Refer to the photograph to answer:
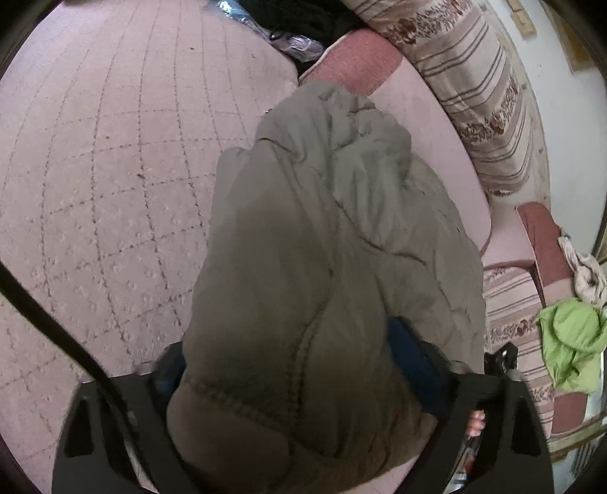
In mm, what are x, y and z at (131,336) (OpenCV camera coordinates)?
(-86, 41, 89)

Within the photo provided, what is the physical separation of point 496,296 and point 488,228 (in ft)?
0.851

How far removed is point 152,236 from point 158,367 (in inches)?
3.05

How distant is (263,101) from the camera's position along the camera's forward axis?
23.3 cm

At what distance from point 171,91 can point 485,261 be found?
101.2 cm

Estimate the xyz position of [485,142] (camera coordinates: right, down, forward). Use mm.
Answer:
(458, -278, 398)

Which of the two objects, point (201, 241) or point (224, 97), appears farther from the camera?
point (224, 97)

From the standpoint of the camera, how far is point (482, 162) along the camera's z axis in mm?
461

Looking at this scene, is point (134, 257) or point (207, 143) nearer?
point (134, 257)

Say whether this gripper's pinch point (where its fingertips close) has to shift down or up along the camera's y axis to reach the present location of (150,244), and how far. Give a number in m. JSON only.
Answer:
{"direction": "up", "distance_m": 0.040}

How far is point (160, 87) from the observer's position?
0.443ft

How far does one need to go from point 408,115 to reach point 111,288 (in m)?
0.497

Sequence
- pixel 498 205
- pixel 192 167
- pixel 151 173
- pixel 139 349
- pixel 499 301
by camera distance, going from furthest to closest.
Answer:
1. pixel 498 205
2. pixel 499 301
3. pixel 192 167
4. pixel 151 173
5. pixel 139 349

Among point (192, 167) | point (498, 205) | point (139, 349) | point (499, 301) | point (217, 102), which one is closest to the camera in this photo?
point (139, 349)

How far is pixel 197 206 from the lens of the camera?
14.0 centimetres

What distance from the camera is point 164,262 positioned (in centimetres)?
11.4

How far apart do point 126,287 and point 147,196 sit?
0.056 m

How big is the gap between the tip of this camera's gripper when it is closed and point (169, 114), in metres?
0.179

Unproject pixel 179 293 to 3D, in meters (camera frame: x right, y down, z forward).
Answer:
(-0.068, 0.022, 0.116)

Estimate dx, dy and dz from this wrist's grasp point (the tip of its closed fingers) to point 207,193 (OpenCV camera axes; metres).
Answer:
(-0.065, -0.077, 0.018)

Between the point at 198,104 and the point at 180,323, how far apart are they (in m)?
0.179

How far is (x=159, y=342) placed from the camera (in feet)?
0.326

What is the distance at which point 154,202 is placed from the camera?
0.389ft

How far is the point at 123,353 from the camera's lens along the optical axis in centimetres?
8.3

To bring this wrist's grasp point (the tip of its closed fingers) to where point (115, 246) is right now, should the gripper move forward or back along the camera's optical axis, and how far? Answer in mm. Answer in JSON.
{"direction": "back", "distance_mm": 35}

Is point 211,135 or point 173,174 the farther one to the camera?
point 211,135

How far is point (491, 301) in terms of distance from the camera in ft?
2.104
